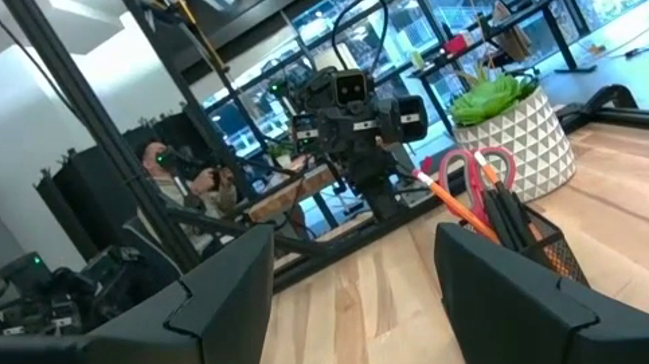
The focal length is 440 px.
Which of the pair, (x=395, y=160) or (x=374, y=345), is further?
(x=395, y=160)

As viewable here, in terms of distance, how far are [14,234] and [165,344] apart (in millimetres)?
4428

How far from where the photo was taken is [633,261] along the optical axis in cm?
38.8

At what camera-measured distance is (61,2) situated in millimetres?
3351

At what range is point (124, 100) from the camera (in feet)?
11.553

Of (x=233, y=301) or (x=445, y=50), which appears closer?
(x=233, y=301)

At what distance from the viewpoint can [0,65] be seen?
11.113 ft

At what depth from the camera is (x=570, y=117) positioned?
71.4cm

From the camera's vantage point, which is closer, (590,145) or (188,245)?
(590,145)

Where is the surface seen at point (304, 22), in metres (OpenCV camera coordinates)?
(-0.173, -1.377, 3.749)

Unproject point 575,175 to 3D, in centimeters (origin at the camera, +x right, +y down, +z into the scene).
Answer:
(33.0, -0.9, 57.5)

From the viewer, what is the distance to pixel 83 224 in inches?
131.60

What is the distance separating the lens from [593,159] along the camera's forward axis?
59.1 centimetres

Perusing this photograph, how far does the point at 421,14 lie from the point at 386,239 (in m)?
3.405

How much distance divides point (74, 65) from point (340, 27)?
3.187 m

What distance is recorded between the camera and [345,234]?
796 mm

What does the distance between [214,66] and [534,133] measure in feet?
8.976

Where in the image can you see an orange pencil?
[448,196]
